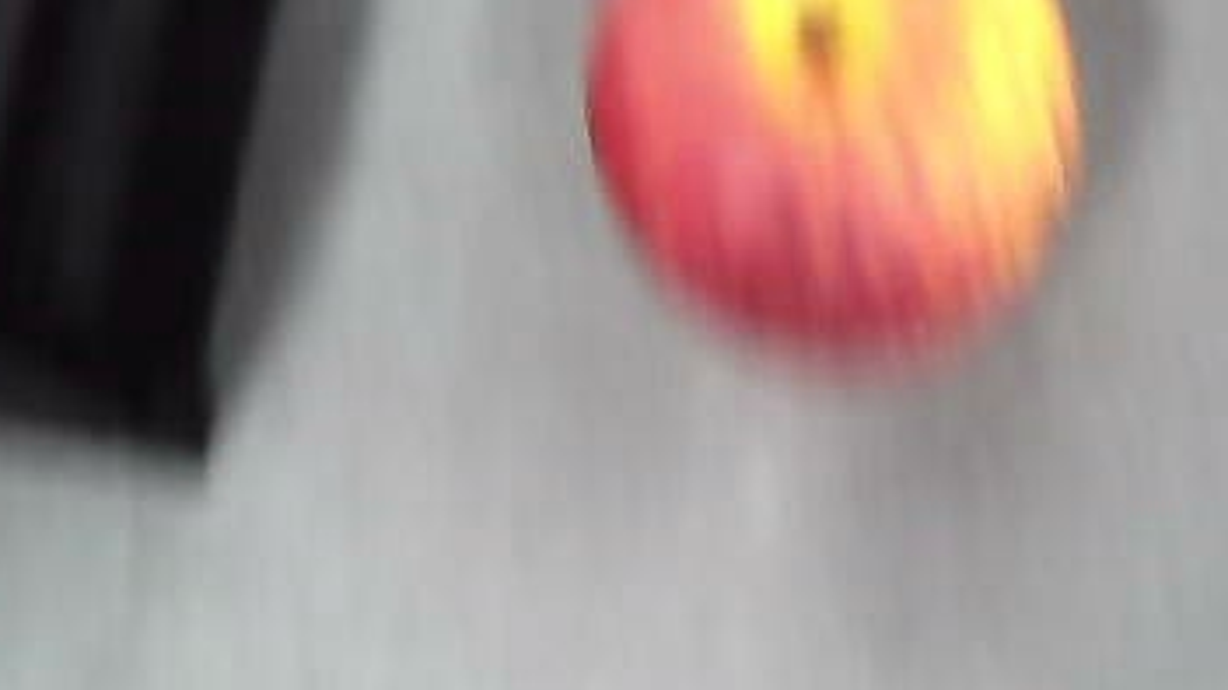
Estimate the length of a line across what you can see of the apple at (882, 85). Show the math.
Physical size: about 7.1 cm
Endpoints: (589, 85), (1072, 85)
Size in the image = 1072 - 589 = 483 px
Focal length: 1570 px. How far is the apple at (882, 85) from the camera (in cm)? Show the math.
Distance = focal length * physical size / size in the image = 1570 * 7.1 / 483 = 23.1 cm
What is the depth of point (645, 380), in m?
0.291
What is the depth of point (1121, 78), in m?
0.281
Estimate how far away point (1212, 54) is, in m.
0.278
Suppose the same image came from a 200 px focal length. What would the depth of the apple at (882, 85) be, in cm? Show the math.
Distance = focal length * physical size / size in the image = 200 * 7.1 / 483 = 2.9 cm
